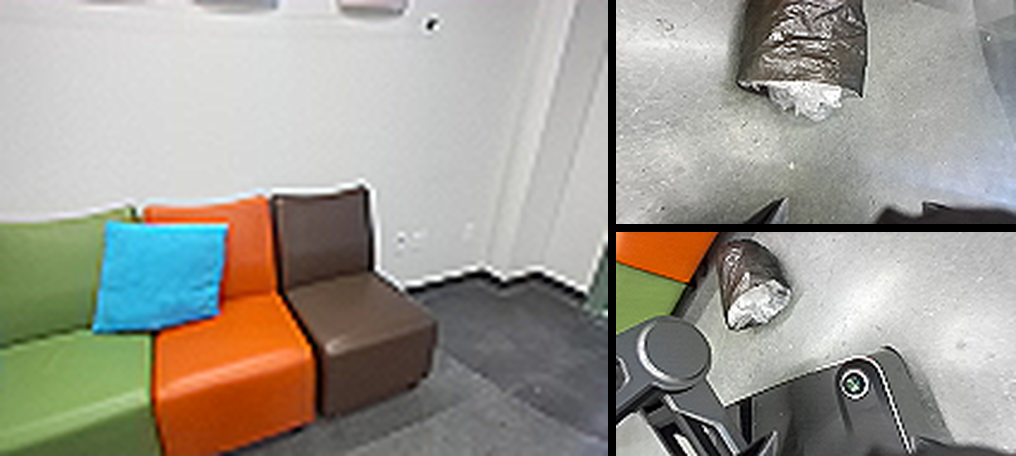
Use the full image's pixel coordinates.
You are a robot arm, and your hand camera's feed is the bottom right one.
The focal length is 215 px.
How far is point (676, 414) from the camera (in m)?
0.361
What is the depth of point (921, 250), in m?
0.632
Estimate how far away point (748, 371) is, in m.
0.999
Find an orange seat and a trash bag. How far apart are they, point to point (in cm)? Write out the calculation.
Orange seat: pixel (664, 252), depth ≈ 101.3 cm
Trash bag: pixel (750, 269), depth ≈ 79.3 cm
Offset across the image ≈ 49.7 cm
Depth offset = 101.3 - 79.3 = 22.0 cm
Straight-line distance = sqrt(offset across the image^2 + depth offset^2) = sqrt(49.7^2 + 22.0^2) = 54.4 cm
